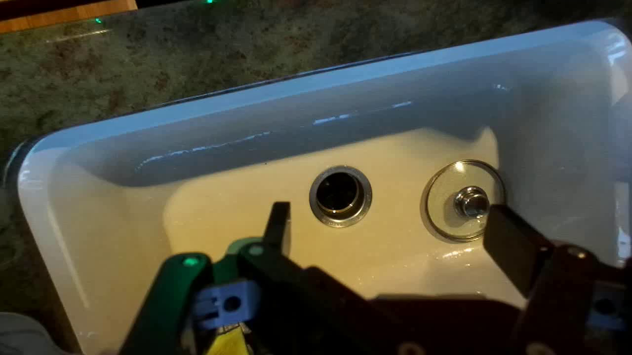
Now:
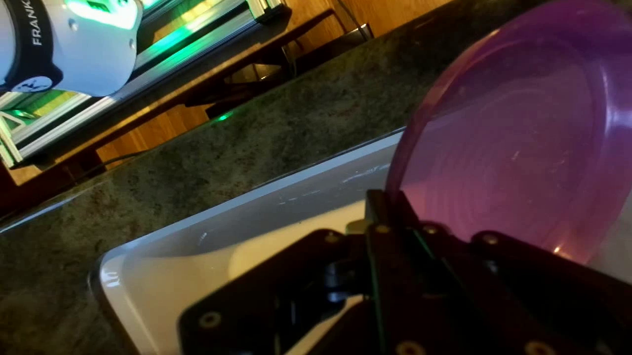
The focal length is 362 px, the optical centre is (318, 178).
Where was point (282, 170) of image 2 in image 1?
[338, 60]
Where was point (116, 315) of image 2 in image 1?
[33, 233]
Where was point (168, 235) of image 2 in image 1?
[160, 121]
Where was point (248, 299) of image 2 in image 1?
on the gripper
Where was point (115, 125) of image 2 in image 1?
out of view
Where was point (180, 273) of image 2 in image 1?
[106, 205]
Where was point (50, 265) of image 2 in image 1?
out of view
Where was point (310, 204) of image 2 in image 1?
[282, 144]
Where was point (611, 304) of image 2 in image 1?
on the gripper
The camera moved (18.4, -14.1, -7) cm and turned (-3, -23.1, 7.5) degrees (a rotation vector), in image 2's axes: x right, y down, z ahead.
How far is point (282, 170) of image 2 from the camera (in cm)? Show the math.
In image 1: (338, 60)
Lens distortion: small
Without the rotation = (338, 60) rotated by (3, 23.1, -7.5) degrees = (478, 13)
Shift in x = 478 - 282 = 196 px
Pixels from centre = 478 - 318 = 160 px
Depth = (focal length × move right - pixels from centre × move ahead) / shift = (362 × 18.4 - 160 × (-7)) / 196 = (6660.8 - (-1120)) / 196 = 7780.8 / 196 = 39.7 cm
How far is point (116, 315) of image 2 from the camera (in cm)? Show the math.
In image 1: (33, 233)
Lens distortion: small
Without the rotation = (33, 233) rotated by (3, 23.1, -7.5) degrees = (227, 227)
Shift in x = 227 - 116 = 111 px
Pixels from centre = 227 - 318 = -91 px
Depth = (focal length × move right - pixels from centre × move ahead) / shift = (362 × 18.4 - (-91) × (-7)) / 111 = (6660.8 - 637) / 111 = 6023.8 / 111 = 54.3 cm
